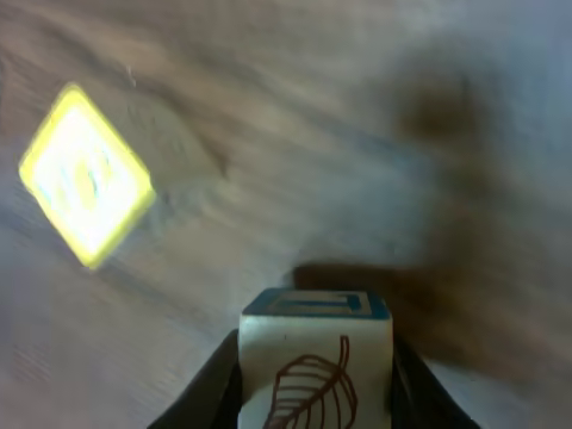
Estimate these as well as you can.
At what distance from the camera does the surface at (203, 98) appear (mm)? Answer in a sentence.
The surface at (203, 98) sits 110 mm from the camera.
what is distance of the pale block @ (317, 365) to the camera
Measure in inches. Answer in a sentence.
The pale block @ (317, 365) is at a depth of 2.9 in.
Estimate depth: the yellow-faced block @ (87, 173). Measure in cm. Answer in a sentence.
The depth of the yellow-faced block @ (87, 173) is 9.0 cm.
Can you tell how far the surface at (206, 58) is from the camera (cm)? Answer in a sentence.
The depth of the surface at (206, 58) is 10.7 cm.
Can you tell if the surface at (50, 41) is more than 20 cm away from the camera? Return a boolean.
false
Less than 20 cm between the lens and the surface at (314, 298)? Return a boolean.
true
